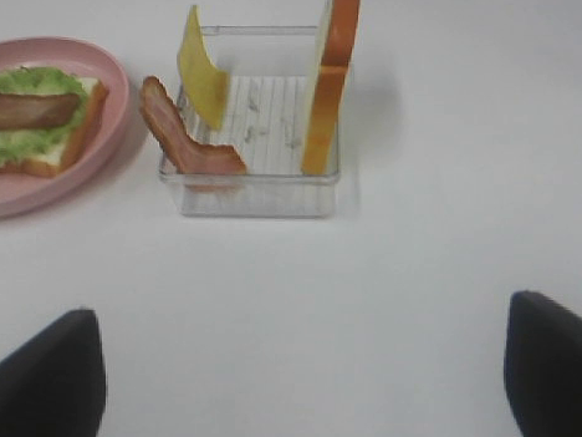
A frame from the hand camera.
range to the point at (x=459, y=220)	46.8 cm.
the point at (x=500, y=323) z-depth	41.4 cm.
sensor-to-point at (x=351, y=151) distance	51.9 cm.
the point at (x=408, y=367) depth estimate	39.8 cm.
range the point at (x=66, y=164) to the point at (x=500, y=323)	34.7 cm.
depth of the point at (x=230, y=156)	49.5 cm.
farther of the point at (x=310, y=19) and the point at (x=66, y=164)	The point at (x=310, y=19).
